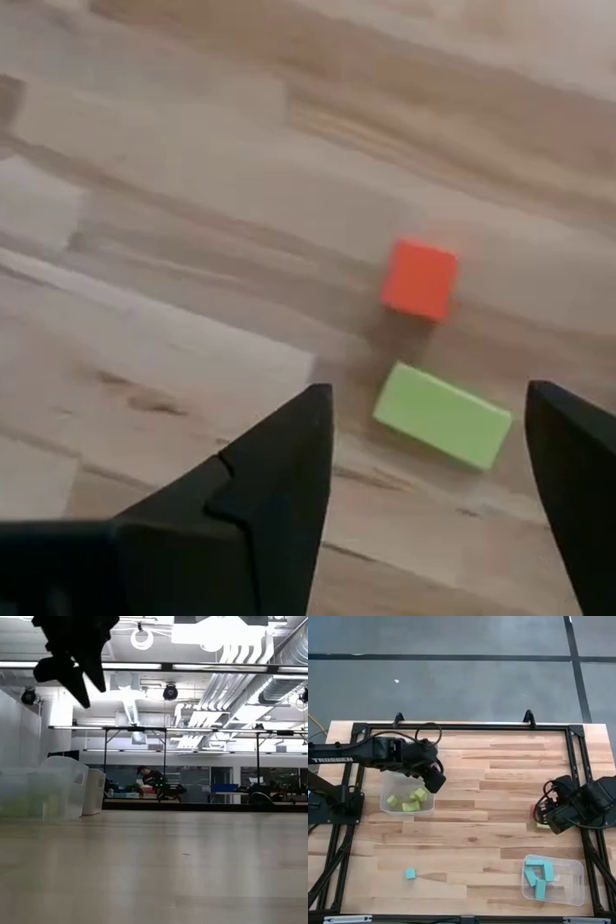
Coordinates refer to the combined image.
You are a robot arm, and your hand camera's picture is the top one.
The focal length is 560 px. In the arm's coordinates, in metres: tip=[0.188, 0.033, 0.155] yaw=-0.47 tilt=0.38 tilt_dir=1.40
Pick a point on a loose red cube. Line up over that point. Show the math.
Loose red cube: pixel (421, 279)
Going straight down, the gripper lands at: (445, 347)
Offset right in the image: about -0.010 m
Offset up in the image: about 0.032 m
Image right, in the arm's axes = (cos(yaw), sin(yaw)) = (cos(-0.47), sin(-0.47)) = (0.892, -0.453)
Image up, in the arm's axes = (-sin(yaw), cos(yaw)) = (0.453, 0.892)
Move = offset right * image right + offset up * image up = -0.010 * (0.892, -0.453) + 0.032 * (0.453, 0.892) = (0.006, 0.033) m
New position = tip + move = (0.188, 0.033) + (0.006, 0.033) = (0.194, 0.066) m
Length of the move = sqrt(0.006^2 + 0.033^2) = 0.034 m
Already lined up (within 0.02 m)? 0.034 >= 0.02, so no
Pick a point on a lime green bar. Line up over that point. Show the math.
Lime green bar: pixel (444, 413)
Going straight down, the gripper lands at: (445, 347)
Offset right in the image: about -0.001 m
Offset up in the image: about -0.030 m
Image right, in the arm's axes = (cos(yaw), sin(yaw)) = (cos(-0.47), sin(-0.47)) = (0.892, -0.453)
Image up, in the arm's axes = (-sin(yaw), cos(yaw)) = (0.453, 0.892)
Move = offset right * image right + offset up * image up = -0.001 * (0.892, -0.453) + (-0.030) * (0.453, 0.892) = (-0.014, -0.026) m
New position = tip + move = (0.188, 0.033) + (-0.014, -0.026) = (0.174, 0.007) m
Length of the move = sqrt((-0.014)^2 + (-0.026)^2) = 0.030 m
Already lined up (within 0.02 m)? 0.030 >= 0.02, so no
